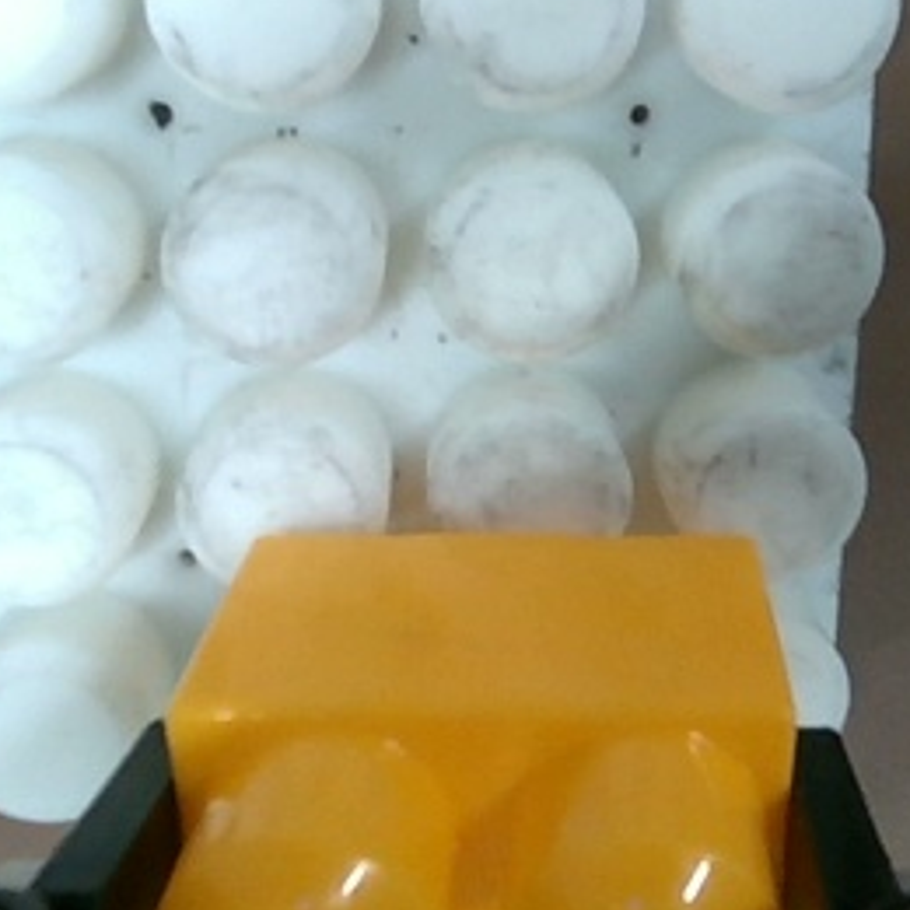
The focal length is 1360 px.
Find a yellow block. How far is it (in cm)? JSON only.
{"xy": [509, 747], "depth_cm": 13.3}
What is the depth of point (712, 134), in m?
0.184
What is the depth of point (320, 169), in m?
0.172
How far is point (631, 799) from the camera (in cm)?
12.5
